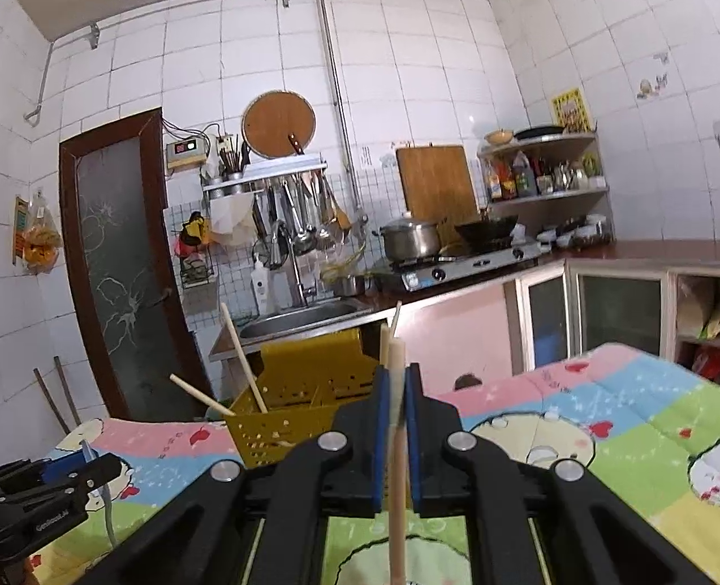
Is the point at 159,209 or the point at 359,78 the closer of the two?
the point at 159,209

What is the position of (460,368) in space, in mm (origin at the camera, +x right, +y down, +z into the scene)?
(410, 315, 1379)

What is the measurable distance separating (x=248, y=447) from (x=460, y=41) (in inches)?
98.39

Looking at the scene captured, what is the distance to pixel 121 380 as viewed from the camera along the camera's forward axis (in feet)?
4.825

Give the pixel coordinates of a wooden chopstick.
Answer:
[396, 506]

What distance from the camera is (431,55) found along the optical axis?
69.75 inches

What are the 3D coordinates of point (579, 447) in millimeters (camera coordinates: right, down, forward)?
(218, 161, 276)

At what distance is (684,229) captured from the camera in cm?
115.6

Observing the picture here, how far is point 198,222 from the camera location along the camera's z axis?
1338mm

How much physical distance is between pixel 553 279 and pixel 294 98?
154.1 centimetres

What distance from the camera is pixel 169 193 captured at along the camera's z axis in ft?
4.776

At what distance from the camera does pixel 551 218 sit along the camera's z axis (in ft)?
6.503

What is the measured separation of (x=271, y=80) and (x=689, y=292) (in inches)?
84.17

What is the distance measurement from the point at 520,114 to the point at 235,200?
75.50 inches

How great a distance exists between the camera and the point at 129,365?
1484mm

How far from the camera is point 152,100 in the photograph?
136.5 centimetres

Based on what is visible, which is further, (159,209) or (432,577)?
(159,209)
